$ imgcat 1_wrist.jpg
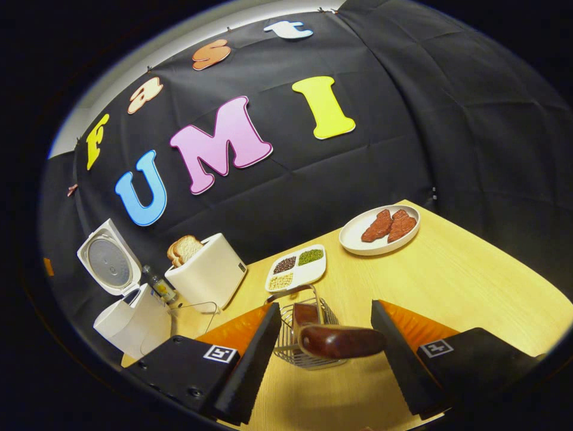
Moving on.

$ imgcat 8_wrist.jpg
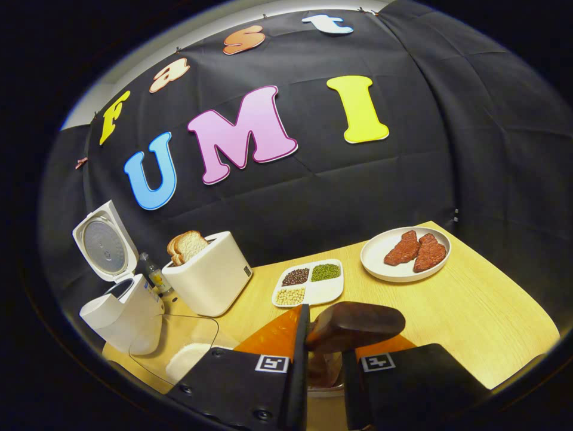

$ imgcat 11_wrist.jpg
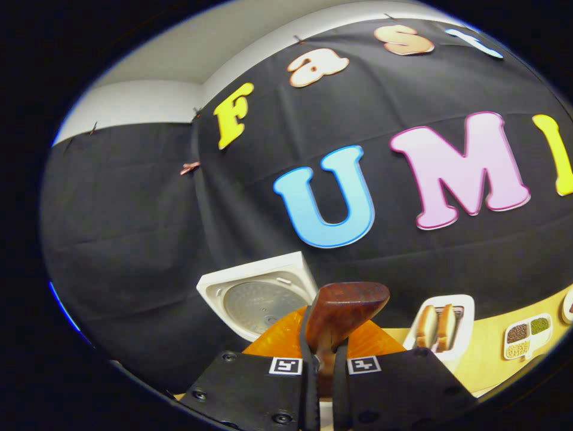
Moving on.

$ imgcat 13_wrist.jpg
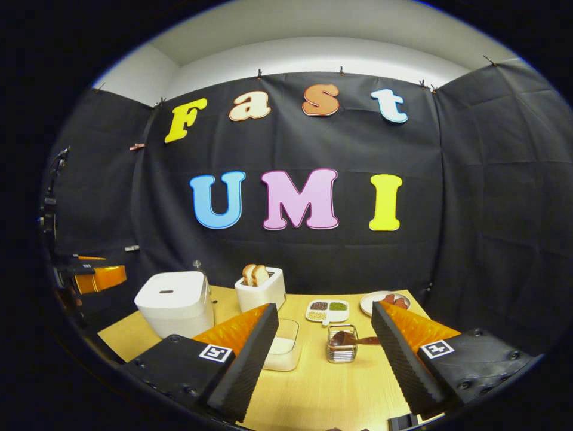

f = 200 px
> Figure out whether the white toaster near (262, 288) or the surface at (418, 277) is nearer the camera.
white toaster near (262, 288)
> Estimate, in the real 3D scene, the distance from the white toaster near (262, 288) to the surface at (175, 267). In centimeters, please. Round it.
73
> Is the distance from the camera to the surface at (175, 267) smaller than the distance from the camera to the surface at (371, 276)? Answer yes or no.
No
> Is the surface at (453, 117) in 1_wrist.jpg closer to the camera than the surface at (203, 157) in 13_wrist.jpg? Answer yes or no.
Yes
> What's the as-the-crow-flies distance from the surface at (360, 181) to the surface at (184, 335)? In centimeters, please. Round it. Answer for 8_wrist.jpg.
72
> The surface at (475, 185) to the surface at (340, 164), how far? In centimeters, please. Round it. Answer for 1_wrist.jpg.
52
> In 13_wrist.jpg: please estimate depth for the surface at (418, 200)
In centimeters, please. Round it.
81
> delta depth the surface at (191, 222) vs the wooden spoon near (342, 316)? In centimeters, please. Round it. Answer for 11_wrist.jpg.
91
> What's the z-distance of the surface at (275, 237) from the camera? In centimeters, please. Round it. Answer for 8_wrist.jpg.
66
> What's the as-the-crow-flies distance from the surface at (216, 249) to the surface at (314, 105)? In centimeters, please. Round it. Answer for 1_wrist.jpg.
62
